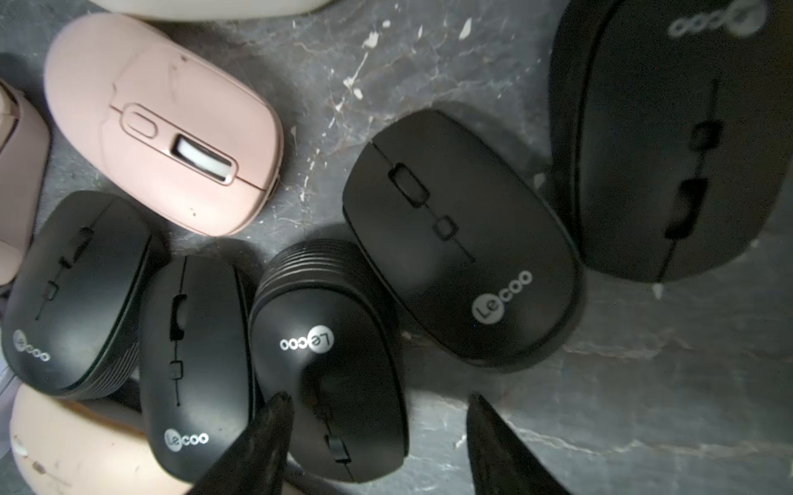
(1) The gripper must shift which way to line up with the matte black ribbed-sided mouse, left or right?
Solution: Left, as far as I can tell.
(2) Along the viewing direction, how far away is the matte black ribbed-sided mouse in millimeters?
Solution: It's about 101 millimeters away.
